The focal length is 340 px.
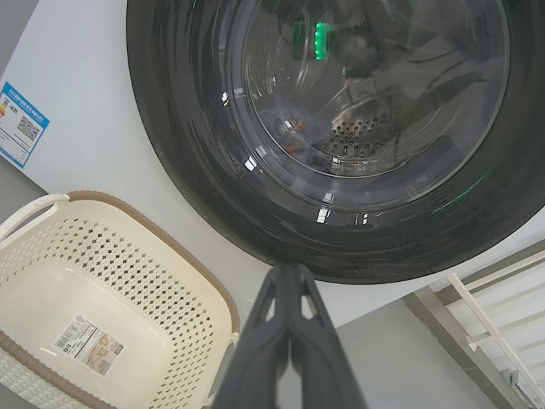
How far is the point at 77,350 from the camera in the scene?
1.449 ft

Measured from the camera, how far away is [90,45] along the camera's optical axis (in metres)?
0.390

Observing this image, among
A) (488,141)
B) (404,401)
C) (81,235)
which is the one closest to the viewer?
(488,141)

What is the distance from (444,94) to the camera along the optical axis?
1.192 feet

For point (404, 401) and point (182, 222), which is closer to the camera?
point (182, 222)

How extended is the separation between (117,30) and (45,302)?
1.140 ft

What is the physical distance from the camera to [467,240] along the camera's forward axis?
381mm

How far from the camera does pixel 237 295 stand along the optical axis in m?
0.558

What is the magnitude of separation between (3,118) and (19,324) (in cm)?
27.0

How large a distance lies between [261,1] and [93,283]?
43.9 cm

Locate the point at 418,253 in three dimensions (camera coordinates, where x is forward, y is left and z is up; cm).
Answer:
(40.0, -17.9, -6.0)

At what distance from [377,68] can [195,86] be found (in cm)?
20.3

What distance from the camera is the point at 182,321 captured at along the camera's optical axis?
0.529 metres

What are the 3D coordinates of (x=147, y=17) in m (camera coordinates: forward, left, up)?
(0.338, 0.121, 0.182)

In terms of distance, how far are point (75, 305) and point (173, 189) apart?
208mm

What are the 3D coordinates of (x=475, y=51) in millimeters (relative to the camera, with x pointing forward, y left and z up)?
(327, -205, 155)

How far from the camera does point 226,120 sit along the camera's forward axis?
0.396 metres

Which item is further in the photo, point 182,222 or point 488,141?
point 182,222

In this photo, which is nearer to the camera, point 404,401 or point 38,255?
point 38,255

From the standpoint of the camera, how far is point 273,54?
1.286 ft

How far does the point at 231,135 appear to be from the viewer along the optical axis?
40.0 cm

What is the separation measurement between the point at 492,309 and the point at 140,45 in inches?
71.56

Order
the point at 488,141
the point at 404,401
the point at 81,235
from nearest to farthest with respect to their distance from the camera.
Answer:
the point at 488,141, the point at 81,235, the point at 404,401
